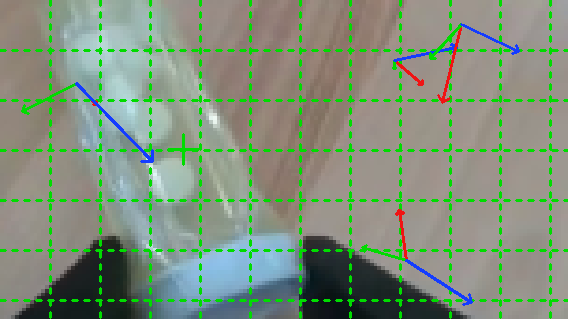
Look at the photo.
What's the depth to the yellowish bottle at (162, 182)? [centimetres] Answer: 10.5 cm
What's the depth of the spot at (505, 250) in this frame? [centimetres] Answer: 13.3 cm
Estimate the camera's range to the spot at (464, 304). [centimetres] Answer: 12.7 cm
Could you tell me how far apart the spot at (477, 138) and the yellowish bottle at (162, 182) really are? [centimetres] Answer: 6.5 cm
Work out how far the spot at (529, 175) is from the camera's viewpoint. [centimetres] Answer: 13.9 cm
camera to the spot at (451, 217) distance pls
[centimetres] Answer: 13.4 cm
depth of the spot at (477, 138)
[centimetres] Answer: 14.1 cm
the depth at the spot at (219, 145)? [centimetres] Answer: 11.2 cm
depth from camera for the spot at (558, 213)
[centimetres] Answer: 13.7 cm
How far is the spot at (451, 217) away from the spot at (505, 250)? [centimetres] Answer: 1.1 cm
